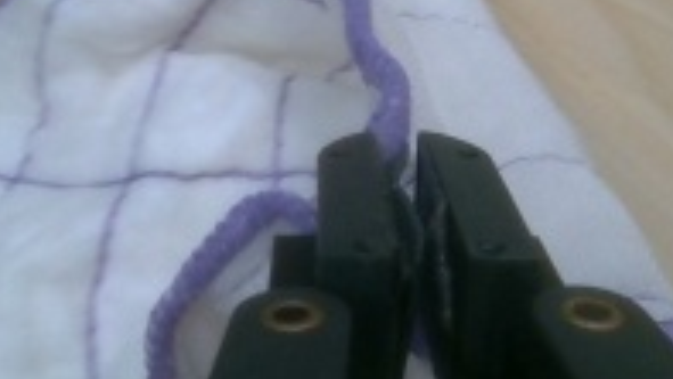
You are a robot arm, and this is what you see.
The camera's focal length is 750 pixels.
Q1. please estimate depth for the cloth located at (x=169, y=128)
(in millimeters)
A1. 209 mm

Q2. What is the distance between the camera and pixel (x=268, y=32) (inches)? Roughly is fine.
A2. 8 in

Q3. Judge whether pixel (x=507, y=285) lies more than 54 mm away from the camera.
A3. Yep

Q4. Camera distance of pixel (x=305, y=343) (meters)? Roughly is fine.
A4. 0.07 m

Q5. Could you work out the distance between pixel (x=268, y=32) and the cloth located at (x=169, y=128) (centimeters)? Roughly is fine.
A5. 4 cm

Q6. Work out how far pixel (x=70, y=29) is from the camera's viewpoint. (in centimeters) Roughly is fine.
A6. 23 cm

